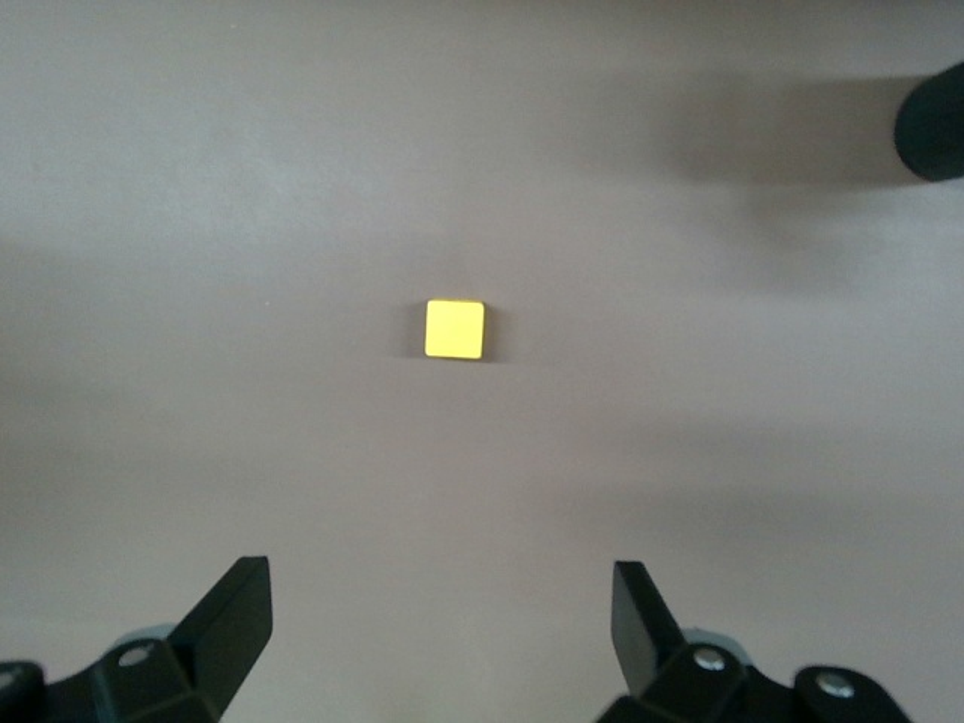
Estimate depth: the block at column 455, row 327. (Unit: centimeters) -> 51.4 cm
wrist cam: the block at column 455, row 327 above or below the jaws' center line, how far
(Unit: centimeters) -> 5.0 cm up
